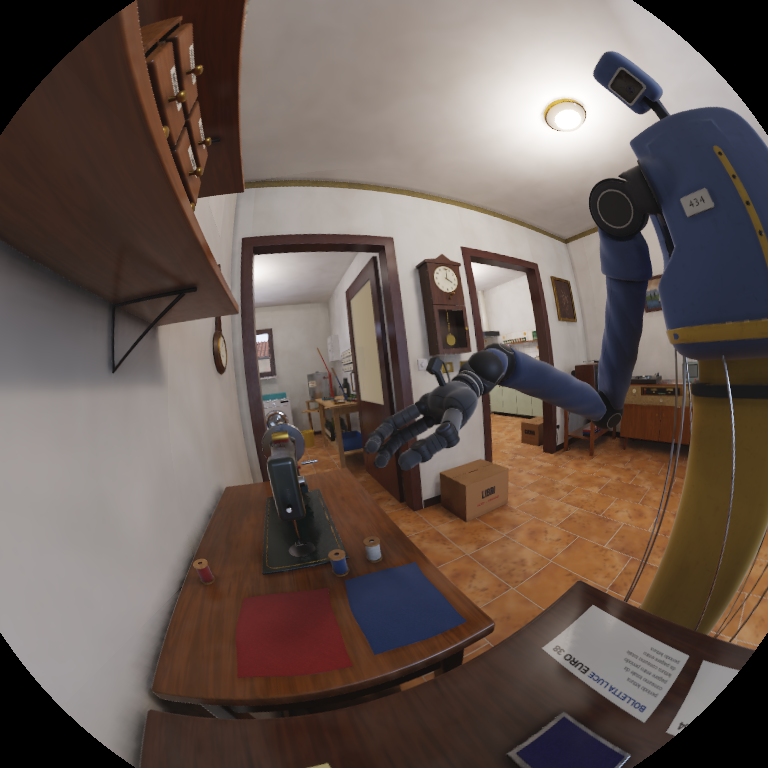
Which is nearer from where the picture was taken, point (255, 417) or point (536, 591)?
point (536, 591)

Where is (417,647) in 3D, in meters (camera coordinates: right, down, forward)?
(0.044, 0.349, 0.244)

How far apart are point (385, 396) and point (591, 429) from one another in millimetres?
2210

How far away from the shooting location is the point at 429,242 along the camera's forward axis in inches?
81.81

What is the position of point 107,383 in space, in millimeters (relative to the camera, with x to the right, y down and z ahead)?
(-447, -1, 285)

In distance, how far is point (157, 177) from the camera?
4.68 inches

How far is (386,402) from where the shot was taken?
2.192 metres

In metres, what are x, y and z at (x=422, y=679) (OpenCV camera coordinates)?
(0.142, 1.088, 0.585)

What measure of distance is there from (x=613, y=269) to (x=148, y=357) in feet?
3.403

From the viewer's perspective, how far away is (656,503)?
1144 millimetres

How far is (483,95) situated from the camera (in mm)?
902

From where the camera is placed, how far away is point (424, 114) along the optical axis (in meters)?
1.116

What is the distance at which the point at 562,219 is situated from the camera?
2.366 metres

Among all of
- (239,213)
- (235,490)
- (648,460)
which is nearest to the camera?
(235,490)

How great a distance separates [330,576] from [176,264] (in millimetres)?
565

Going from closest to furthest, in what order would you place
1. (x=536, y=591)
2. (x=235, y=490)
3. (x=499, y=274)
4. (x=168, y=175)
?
(x=168, y=175), (x=235, y=490), (x=536, y=591), (x=499, y=274)

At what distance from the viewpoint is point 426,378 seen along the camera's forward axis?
2057mm

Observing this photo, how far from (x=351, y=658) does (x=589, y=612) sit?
33.5 cm

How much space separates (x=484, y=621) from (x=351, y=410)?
2949 millimetres

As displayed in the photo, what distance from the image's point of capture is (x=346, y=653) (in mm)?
239

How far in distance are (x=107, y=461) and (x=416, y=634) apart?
0.518 meters

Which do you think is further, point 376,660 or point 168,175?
point 376,660

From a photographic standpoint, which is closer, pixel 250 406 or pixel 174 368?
pixel 174 368
